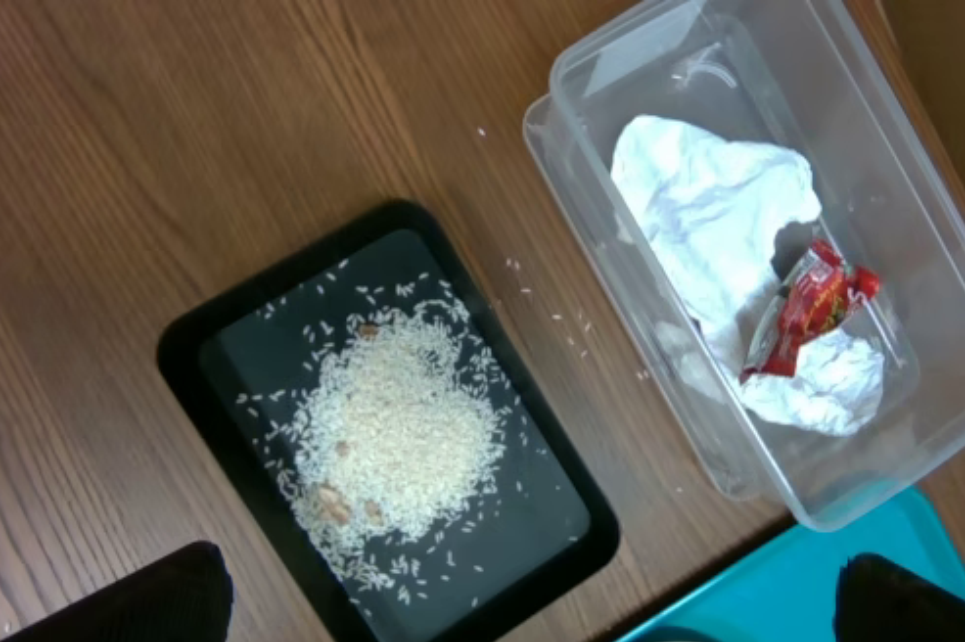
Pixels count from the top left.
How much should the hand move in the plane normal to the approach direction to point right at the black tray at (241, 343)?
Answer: 19.1 centimetres left / 10.2 centimetres down
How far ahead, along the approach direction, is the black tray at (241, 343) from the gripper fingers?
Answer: 30.0 centimetres
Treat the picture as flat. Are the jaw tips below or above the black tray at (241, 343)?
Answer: below
